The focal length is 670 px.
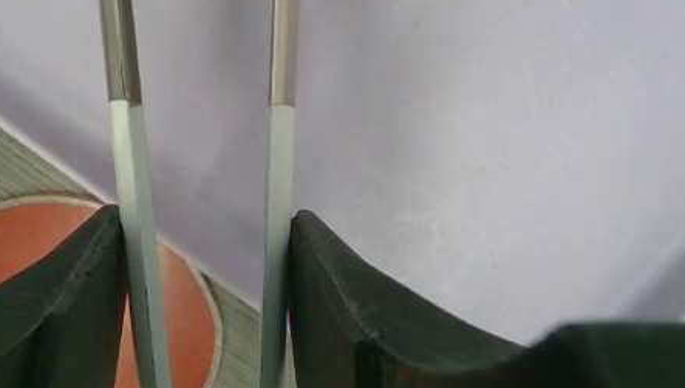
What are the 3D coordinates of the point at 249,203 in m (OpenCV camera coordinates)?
(-0.026, 0.003, 0.187)

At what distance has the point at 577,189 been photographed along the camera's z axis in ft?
0.641

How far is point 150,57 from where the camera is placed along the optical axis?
0.172 metres

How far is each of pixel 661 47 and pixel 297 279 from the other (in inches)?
4.84

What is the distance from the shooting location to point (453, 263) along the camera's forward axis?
198 mm

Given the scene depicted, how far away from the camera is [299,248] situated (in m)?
0.122

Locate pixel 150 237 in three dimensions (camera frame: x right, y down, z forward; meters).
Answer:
(-0.039, 0.009, 0.134)

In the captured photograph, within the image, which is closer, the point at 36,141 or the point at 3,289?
the point at 3,289

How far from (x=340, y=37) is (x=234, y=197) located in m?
0.052

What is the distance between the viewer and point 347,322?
86mm

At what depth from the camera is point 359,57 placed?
179mm

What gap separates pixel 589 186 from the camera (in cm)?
19.6

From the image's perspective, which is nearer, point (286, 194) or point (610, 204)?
point (286, 194)

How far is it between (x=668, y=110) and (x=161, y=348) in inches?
5.67

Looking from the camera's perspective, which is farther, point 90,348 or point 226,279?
point 226,279

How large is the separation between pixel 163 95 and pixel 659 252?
14.3 centimetres

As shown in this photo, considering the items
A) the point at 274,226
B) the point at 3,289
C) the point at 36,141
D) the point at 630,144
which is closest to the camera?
the point at 3,289

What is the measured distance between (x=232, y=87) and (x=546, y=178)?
88 millimetres

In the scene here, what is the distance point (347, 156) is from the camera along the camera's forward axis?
186 millimetres

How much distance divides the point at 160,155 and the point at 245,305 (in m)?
0.051

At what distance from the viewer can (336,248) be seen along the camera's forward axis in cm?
11.8

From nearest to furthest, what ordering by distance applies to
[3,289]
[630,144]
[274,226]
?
[3,289]
[274,226]
[630,144]

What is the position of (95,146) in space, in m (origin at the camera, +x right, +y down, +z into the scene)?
(-0.068, -0.013, 0.177)
